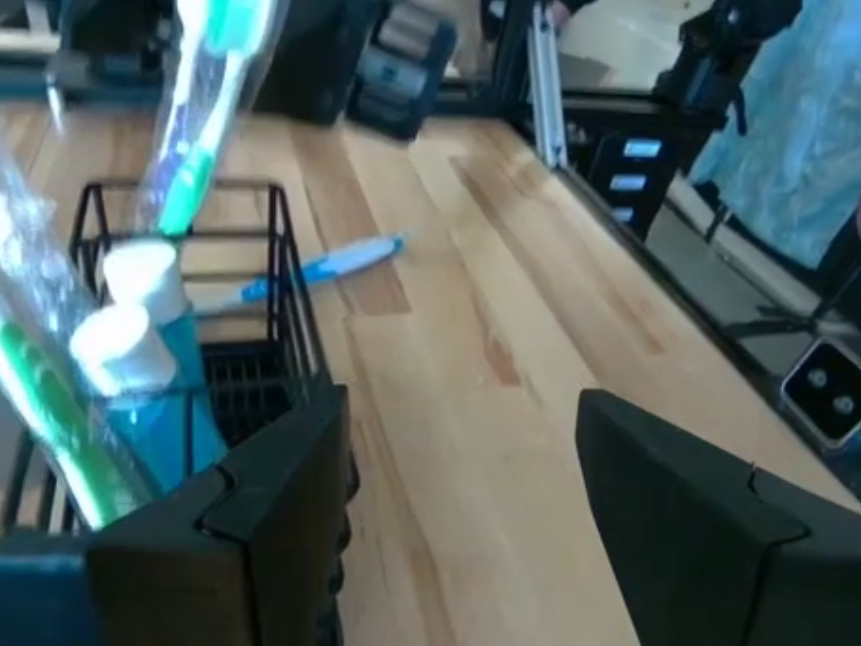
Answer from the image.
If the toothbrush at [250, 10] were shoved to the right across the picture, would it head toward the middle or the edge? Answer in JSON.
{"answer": "the middle"}
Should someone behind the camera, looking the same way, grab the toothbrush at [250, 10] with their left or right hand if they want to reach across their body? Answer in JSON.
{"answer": "right"}
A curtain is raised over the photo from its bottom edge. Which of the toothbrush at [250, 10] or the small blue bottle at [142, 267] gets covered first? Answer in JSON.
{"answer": "the small blue bottle"}
